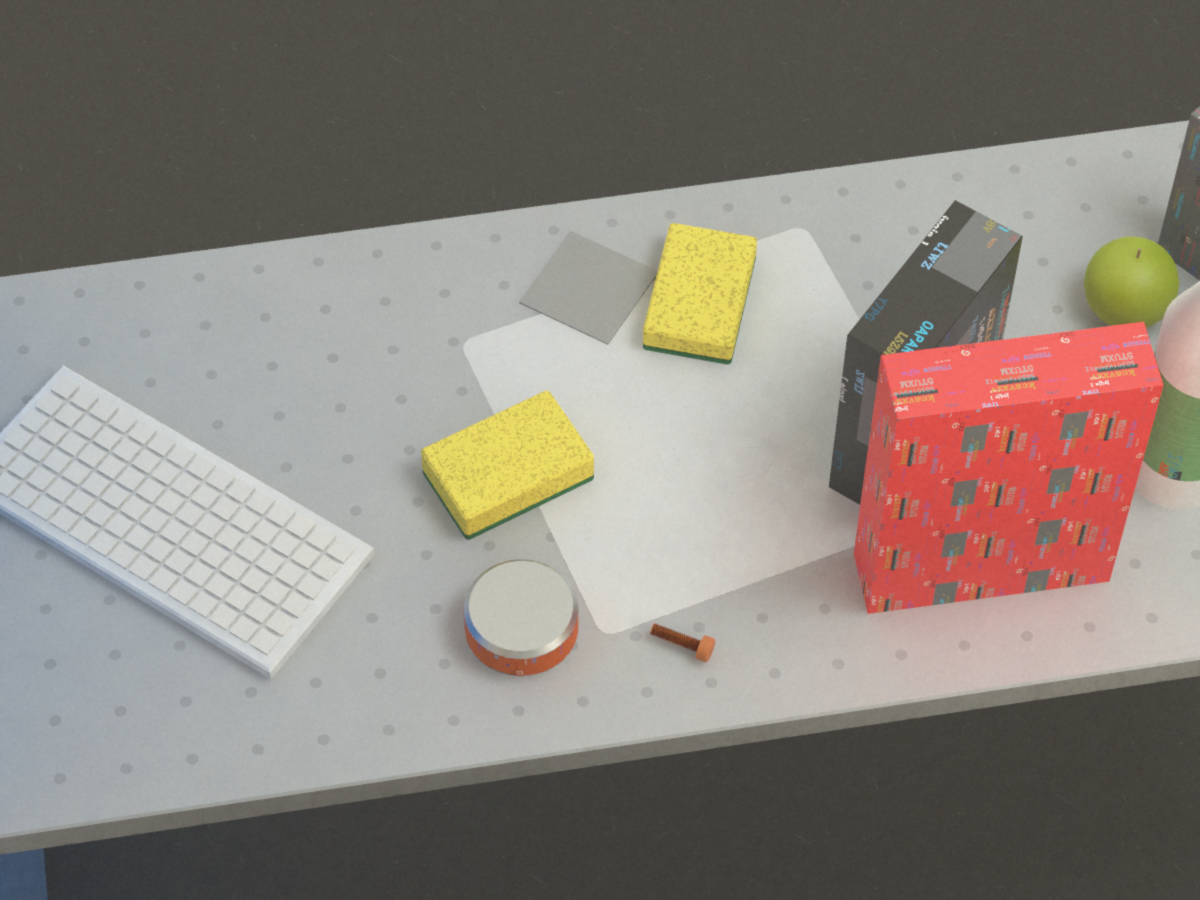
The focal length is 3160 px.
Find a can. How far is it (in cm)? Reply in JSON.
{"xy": [521, 617], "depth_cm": 232.5}
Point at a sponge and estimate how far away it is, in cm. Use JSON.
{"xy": [507, 464], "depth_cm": 240.1}
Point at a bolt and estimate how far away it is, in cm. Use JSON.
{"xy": [686, 641], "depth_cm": 234.0}
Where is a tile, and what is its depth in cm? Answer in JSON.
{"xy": [588, 287], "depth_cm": 252.9}
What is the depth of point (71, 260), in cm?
330.2
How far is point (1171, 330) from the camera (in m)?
2.275
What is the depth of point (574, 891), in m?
2.910
